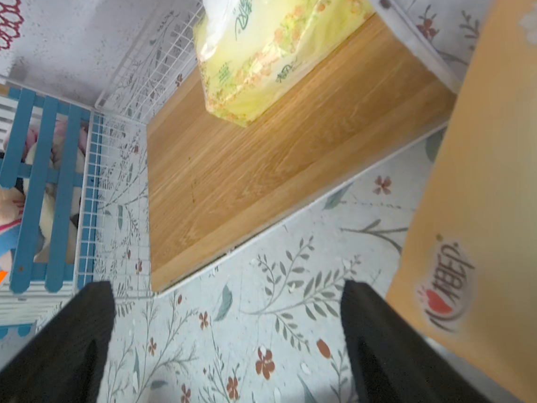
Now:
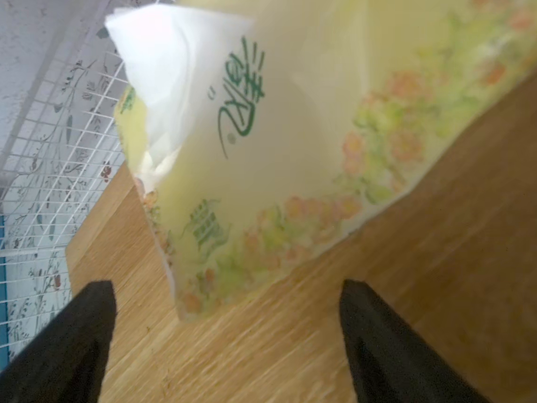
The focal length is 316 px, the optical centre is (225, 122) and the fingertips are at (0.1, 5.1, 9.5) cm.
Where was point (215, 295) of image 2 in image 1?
[222, 97]
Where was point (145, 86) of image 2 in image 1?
[210, 9]
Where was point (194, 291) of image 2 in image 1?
[214, 98]
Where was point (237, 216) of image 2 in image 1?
[236, 65]
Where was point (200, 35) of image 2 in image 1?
out of view
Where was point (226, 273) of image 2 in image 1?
[227, 88]
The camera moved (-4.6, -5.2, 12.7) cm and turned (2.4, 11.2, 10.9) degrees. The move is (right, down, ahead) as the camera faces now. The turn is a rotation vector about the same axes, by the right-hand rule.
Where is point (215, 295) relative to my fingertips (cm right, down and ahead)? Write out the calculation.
In image 1: (222, 97)
Lens distortion: small, but non-square pixels can throw off triangulation
Depth by eye: about 10.0 cm
Right of the camera: about -0.3 cm
Down from the camera: about 5.1 cm
Offset = (right, down, depth) - fingertips = (-0.3, 5.1, 10.0) - (0.1, 5.1, 9.5) = (-0.4, 0.0, 0.5) cm
Between the fingers? yes
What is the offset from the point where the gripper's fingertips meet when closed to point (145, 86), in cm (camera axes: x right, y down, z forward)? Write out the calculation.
In image 1: (210, 9)
Lens distortion: small, but non-square pixels can throw off triangulation
Depth by eye: about 11.7 cm
Right of the camera = (x - centre x) * depth / focal length = (145 - 225) * 11.7 / 316 = -3.0 cm
Down from the camera = (y - centre y) * depth / focal length = (86 - 122) * 11.7 / 316 = -1.3 cm
Offset = (right, down, depth) - fingertips = (-3.0, -1.3, 11.7) - (0.1, 5.1, 9.5) = (-3.1, -6.4, 2.2) cm
Between the fingers? no
